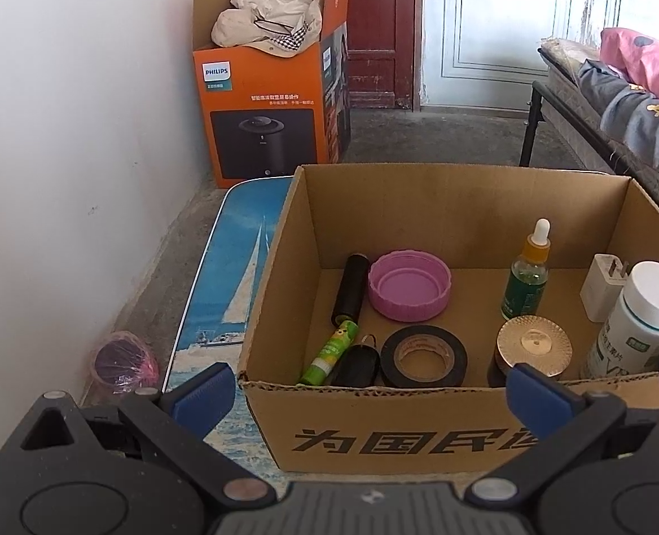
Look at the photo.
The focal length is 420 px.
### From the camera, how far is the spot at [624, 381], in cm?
approx. 16.3 centimeters

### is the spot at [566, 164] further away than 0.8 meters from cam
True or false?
true

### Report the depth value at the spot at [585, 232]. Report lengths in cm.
approx. 35.1 centimeters

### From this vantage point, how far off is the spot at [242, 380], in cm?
approx. 18.5 centimeters

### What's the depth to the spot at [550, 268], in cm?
approx. 38.4 centimeters

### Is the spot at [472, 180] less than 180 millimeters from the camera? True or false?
false

